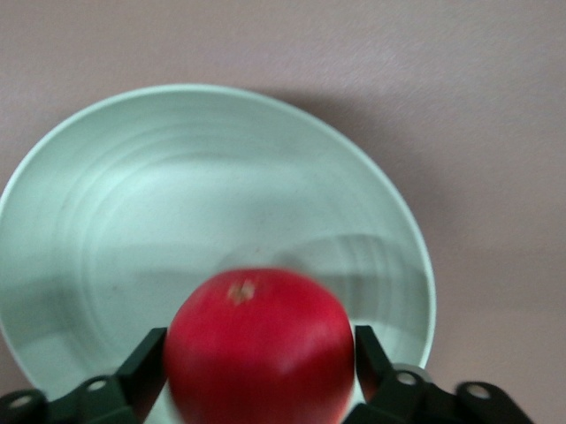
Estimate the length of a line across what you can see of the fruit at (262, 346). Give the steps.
True span ≈ 6.8 cm
Edges: (164, 346), (353, 346)
Apparent span = 353 − 164 = 189 px
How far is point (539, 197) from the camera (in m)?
0.167
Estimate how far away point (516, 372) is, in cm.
19.6
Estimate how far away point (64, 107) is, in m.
0.173
